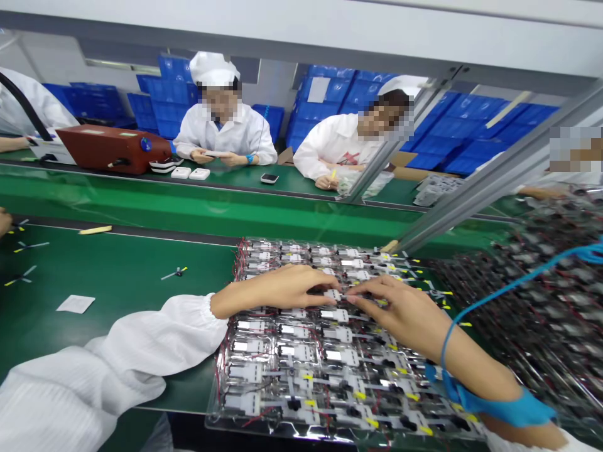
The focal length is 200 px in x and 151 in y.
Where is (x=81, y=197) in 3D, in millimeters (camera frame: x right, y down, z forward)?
(-1079, -194, 756)

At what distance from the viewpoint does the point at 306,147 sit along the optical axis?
0.983 m

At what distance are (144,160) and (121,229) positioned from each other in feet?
1.437

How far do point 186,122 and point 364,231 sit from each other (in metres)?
1.027

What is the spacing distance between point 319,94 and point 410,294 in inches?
123.18

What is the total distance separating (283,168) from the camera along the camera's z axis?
105.5 centimetres

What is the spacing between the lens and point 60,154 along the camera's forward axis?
54.6 cm

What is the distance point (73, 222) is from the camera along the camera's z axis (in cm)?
37.0

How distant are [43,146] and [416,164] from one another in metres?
4.679

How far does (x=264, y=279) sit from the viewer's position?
0.843 feet

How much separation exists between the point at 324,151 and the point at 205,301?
1.045 meters

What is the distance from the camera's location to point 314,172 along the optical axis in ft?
2.968

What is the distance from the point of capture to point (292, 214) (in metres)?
0.980

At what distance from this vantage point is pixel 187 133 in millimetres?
856

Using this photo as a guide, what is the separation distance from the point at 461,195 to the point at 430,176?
31.31 inches

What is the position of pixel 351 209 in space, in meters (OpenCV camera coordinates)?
(0.182, -0.084, 0.843)

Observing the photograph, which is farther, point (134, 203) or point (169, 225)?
point (169, 225)

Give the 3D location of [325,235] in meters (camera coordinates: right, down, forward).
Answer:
(0.109, 0.064, 1.036)

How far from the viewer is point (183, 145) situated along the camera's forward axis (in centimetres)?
86.6
